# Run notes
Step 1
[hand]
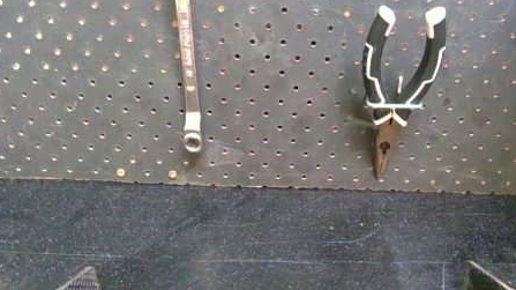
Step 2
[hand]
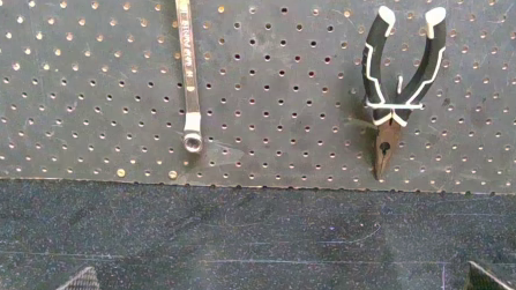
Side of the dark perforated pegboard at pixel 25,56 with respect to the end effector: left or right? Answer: left
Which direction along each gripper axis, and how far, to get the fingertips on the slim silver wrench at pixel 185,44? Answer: 3.5 inches to the left, 0.5 inches up, 9.5 inches forward
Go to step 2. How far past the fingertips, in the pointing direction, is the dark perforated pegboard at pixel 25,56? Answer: 9.5 inches
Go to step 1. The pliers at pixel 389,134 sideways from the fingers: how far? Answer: 3.5 inches to the right
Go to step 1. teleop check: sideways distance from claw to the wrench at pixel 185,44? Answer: 3.5 inches to the left
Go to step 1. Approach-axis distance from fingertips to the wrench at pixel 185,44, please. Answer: 9.5 inches
